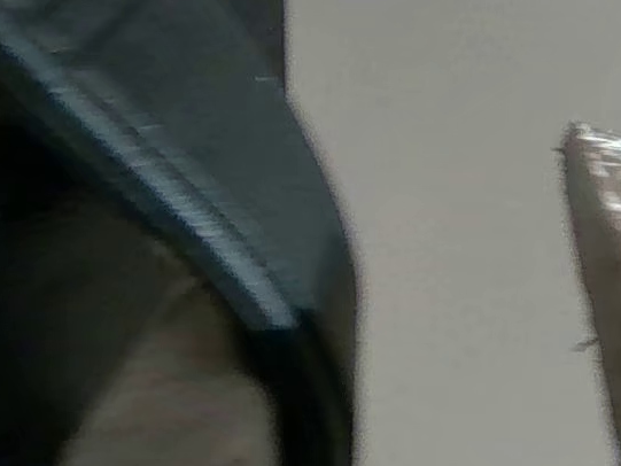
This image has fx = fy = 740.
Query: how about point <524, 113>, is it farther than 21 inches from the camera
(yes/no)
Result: No
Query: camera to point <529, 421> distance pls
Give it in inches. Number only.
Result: 16.5
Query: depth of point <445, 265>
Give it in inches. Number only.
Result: 16.2
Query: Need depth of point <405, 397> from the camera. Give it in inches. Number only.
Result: 17.6
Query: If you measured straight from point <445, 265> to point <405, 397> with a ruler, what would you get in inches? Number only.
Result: 3.5
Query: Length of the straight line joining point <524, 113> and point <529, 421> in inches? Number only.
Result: 7.0
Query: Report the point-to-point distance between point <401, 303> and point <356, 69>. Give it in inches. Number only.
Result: 5.4
